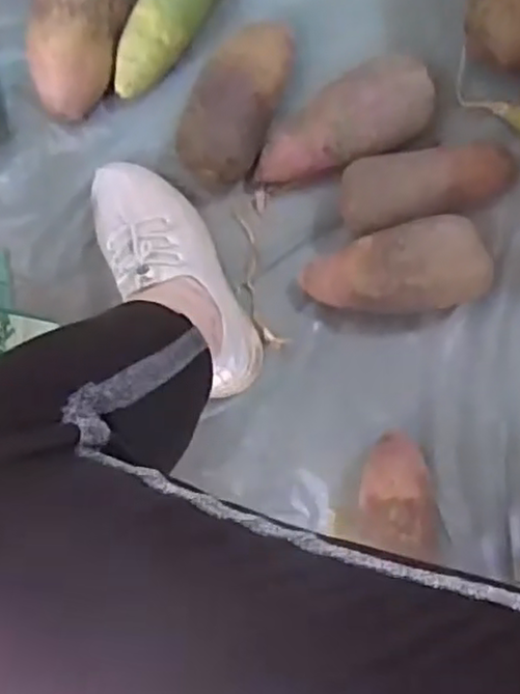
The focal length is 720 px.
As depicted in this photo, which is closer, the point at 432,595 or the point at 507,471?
the point at 432,595

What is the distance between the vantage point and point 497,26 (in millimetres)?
613

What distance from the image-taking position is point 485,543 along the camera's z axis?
642mm

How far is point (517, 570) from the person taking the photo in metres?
0.651

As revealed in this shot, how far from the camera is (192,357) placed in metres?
0.467

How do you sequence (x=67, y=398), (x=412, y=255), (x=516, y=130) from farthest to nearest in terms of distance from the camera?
(x=516, y=130), (x=412, y=255), (x=67, y=398)

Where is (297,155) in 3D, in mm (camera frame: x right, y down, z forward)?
(34, -174, 657)

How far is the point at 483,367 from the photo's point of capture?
0.661m

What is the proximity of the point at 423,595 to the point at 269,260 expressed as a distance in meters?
0.419

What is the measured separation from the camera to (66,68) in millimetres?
674

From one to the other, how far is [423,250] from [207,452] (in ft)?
0.920

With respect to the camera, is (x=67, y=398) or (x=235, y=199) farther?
(x=235, y=199)

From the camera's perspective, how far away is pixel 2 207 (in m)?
0.740

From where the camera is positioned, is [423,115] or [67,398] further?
[423,115]

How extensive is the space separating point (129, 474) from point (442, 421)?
42.0cm

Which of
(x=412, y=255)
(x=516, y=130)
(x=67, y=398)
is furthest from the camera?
(x=516, y=130)

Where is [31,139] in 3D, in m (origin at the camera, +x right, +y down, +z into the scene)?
(-0.229, -0.208, 0.734)

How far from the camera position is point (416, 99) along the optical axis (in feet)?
2.089

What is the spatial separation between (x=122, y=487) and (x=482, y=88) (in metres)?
0.540

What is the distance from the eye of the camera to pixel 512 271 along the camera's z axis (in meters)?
0.657

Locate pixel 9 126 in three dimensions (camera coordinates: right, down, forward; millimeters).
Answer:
(-251, -222, 737)

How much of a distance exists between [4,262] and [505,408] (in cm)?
50.9

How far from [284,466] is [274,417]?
0.047 meters
